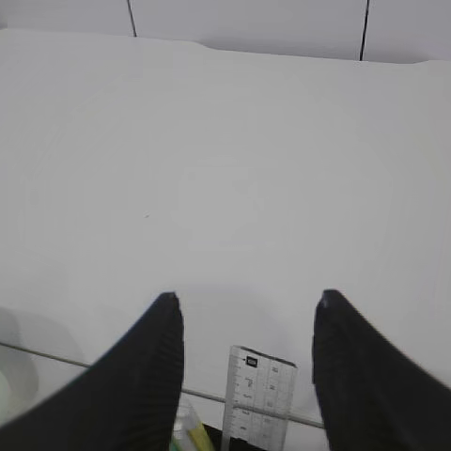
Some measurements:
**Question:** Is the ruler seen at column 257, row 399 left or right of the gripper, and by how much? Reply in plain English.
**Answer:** With respect to the gripper tips, the lateral displacement of the ruler seen at column 257, row 399 is 0.7 centimetres to the right.

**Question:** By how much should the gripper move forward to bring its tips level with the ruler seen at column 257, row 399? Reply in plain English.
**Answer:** The approach depth from the fingertips to the ruler seen at column 257, row 399 is about 6.0 centimetres.

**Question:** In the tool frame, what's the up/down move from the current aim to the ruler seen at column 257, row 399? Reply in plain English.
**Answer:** For the arm to point straight at the ruler seen at column 257, row 399, its up/down shift in the gripper's own frame is 9.8 centimetres down.

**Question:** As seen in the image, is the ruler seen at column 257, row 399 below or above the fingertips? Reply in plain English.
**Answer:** In the image, the ruler seen at column 257, row 399 is below the fingertips.

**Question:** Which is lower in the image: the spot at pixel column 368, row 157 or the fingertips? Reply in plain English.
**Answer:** The fingertips are lower in the image.

